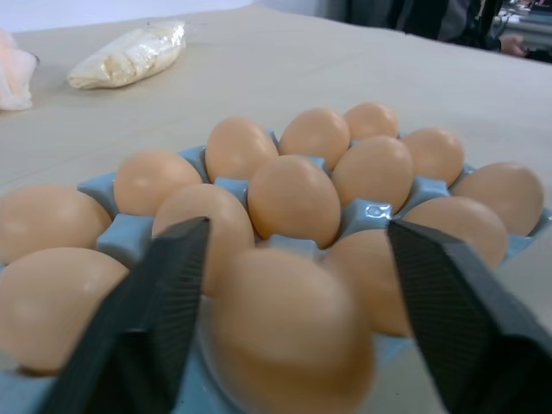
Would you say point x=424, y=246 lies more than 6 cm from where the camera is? yes
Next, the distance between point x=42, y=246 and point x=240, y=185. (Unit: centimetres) 8.2 cm
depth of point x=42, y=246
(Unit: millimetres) 128 mm
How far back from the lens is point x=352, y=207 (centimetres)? 15.6 cm
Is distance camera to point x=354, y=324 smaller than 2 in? no
